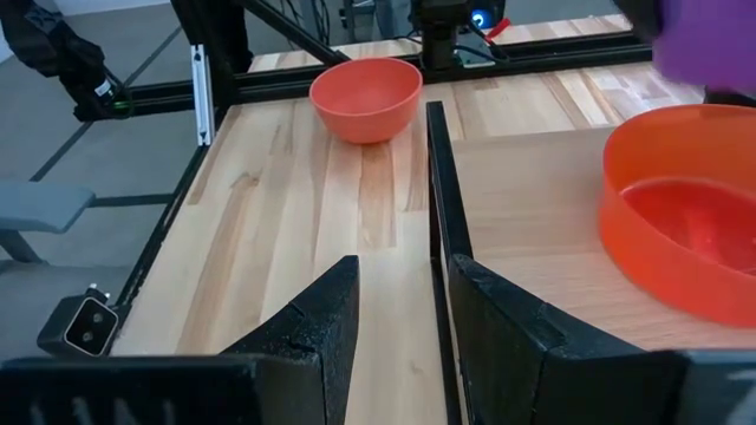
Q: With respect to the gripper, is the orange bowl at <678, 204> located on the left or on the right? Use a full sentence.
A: Measured against the claw, the orange bowl at <678, 204> lies right.
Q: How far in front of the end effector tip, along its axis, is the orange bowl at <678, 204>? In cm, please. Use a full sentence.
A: The approach depth from the fingertips to the orange bowl at <678, 204> is about 10.8 cm.
